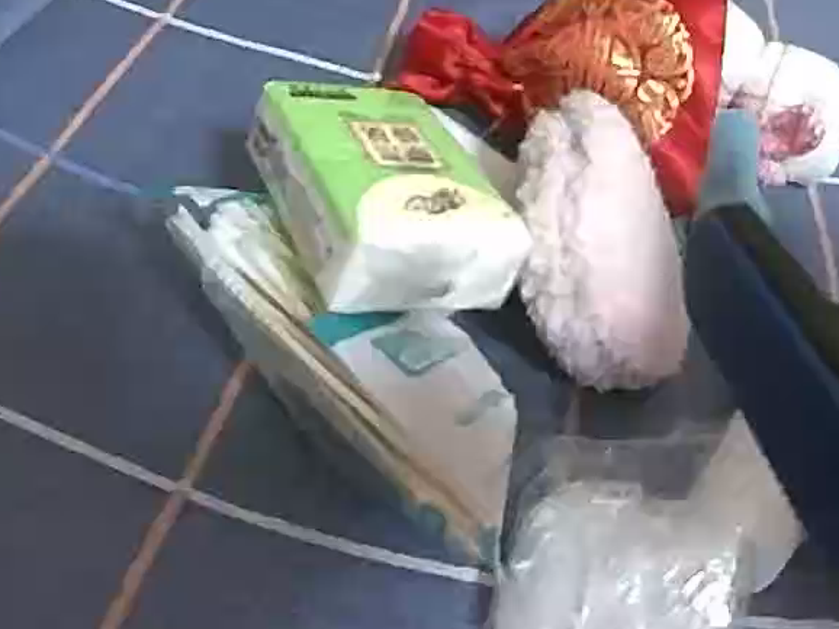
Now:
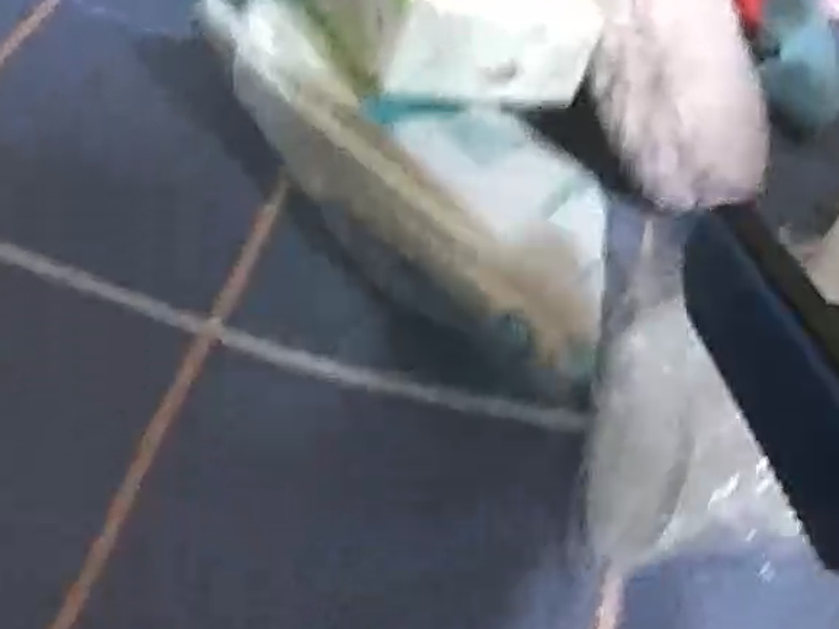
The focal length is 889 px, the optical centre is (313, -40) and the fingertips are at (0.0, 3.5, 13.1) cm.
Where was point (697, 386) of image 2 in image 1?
[594, 556]
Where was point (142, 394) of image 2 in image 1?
[123, 539]
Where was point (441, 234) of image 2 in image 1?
[374, 434]
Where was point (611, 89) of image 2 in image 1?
[537, 297]
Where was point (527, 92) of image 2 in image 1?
[459, 303]
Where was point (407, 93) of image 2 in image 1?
[350, 310]
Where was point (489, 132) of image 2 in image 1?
[421, 344]
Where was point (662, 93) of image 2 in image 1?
[584, 302]
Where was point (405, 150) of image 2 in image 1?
[346, 363]
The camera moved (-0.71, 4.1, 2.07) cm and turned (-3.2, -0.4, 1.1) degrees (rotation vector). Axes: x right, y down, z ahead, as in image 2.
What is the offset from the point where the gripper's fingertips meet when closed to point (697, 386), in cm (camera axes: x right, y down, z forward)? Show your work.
In image 1: (594, 556)
Lens distortion: too large to triangulate
Estimated depth ≈ 13.9 cm
Right of the camera ≈ 7.1 cm
Down from the camera ≈ 7.8 cm
From the fingertips = (right, down, depth) - fingertips = (7.1, 7.8, 13.9) - (0.0, 3.5, 13.1) = (7.1, 4.3, 0.8) cm
Between the fingers? no
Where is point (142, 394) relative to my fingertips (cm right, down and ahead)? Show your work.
In image 1: (123, 539)
Lens distortion: too large to triangulate
Estimated depth ≈ 15.7 cm
Right of the camera ≈ -3.3 cm
Down from the camera ≈ 8.5 cm
From the fingertips = (right, down, depth) - fingertips = (-3.3, 8.5, 15.7) - (0.0, 3.5, 13.1) = (-3.3, 5.0, 2.6) cm
Between the fingers? no
